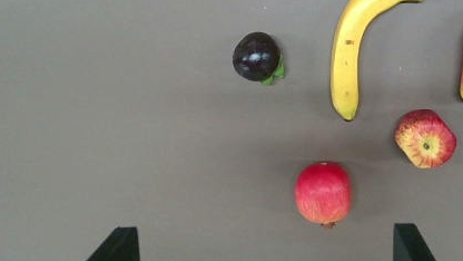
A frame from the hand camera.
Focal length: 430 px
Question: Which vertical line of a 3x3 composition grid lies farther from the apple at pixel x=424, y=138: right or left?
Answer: left

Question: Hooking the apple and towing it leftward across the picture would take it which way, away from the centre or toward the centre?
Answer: toward the centre

